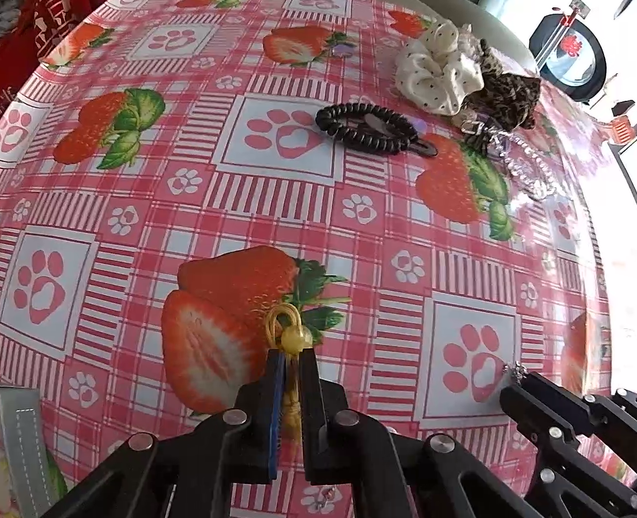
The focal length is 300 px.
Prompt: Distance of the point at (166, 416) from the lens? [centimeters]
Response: 11.2 centimeters

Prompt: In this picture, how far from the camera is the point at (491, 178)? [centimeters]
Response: 19.8 centimeters

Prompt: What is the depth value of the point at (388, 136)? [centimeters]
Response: 18.0 centimeters

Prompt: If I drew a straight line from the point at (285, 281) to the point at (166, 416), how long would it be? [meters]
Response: 0.087 meters

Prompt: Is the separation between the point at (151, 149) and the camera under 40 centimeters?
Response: yes

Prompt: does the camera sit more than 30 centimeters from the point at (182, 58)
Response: no

